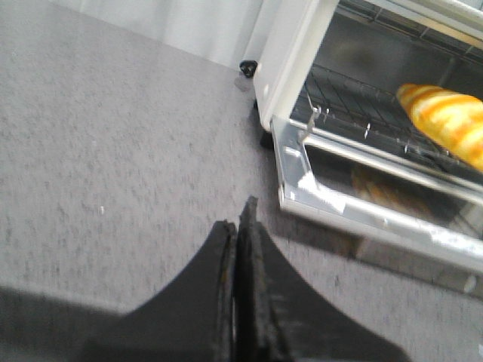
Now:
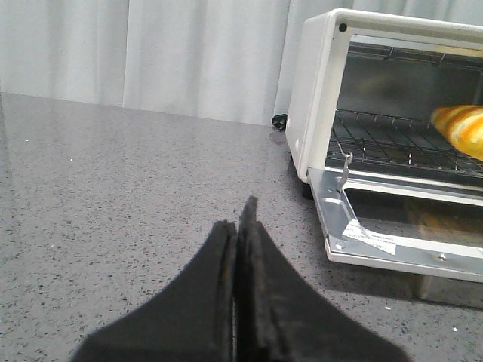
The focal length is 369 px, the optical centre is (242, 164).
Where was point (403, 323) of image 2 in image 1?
[337, 276]
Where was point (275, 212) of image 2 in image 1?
[231, 153]
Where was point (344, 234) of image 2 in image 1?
[299, 184]
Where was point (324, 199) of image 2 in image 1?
[285, 149]
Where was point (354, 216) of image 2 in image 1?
[310, 170]
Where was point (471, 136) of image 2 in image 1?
[432, 116]
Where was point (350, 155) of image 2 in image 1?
[318, 110]
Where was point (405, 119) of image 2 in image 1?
[373, 88]
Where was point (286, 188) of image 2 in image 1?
[245, 133]
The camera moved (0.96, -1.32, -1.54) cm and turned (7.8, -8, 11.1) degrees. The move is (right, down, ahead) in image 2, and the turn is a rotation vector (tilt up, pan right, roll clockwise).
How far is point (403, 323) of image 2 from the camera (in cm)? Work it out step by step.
Same point in image 1: (337, 276)
Lens distortion: small
Without the rotation = (337, 276) rotated by (-7.8, 8, -11.1) degrees = (428, 313)
Disparity in x = 428 - 403 = 25 px
Pixels from centre = 428 - 242 = 186 px
Depth = (focal length · move right - pixels from centre · move ahead) / disparity = (369 · 0.96 - 186 · (-1.54)) / 25 = (354.24 - (-286.44)) / 25 = 640.68 / 25 = 25.6 cm
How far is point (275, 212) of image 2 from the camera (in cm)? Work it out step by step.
Same point in image 1: (231, 153)
Lens distortion: small
Without the rotation = (231, 153) rotated by (-7.8, 8, -11.1) degrees = (285, 201)
Disparity in y = 201 - 212 = -11 px
Pixels from centre = 201 - 164 = 37 px
Depth = (focal length · move down - pixels from centre · move ahead) / disparity = (369 · (-1.32) - 37 · (-1.54)) / (-11) = (-487.08 - (-56.98)) / (-11) = -430.1 / (-11) = 39.1 cm
